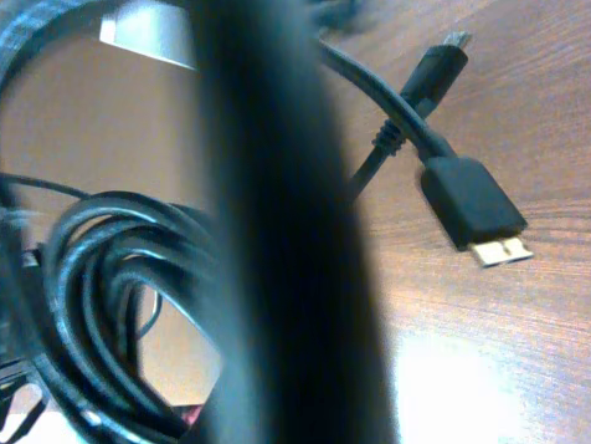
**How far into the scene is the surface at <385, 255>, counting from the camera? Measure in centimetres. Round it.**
54 cm

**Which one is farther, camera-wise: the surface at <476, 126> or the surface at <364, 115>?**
The surface at <364, 115>

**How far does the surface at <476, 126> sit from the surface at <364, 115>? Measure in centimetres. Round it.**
22 cm

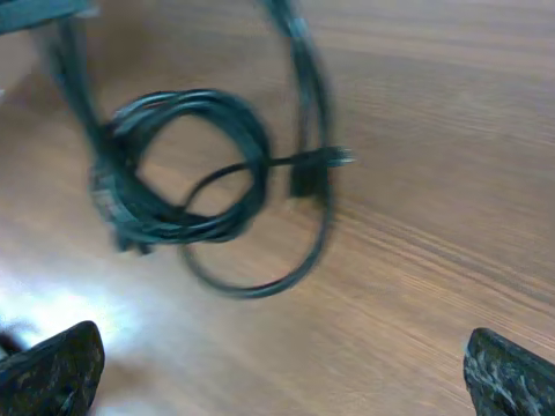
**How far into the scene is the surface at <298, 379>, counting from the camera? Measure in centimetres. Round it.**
37 cm

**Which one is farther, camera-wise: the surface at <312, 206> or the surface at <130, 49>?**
The surface at <130, 49>

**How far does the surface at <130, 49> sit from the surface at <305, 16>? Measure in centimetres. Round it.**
37 cm

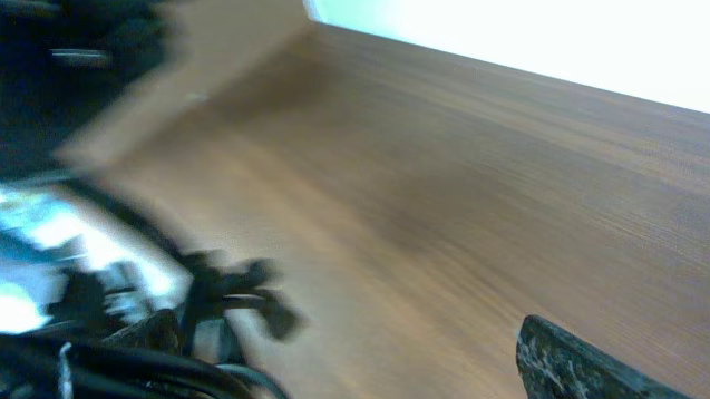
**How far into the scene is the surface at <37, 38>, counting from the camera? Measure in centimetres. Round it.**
13 cm

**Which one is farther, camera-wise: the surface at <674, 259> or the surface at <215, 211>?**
The surface at <215, 211>

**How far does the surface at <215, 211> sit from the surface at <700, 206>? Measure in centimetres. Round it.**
69 cm

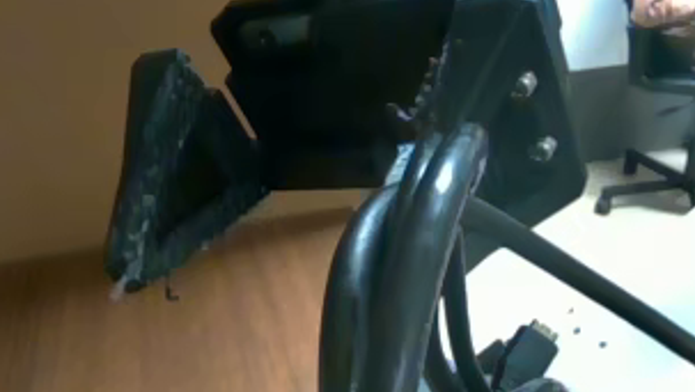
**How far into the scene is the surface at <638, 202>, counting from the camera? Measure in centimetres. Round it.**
274 cm

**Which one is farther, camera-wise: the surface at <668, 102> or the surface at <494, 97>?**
The surface at <668, 102>

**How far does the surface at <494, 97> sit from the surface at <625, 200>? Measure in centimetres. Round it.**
276 cm

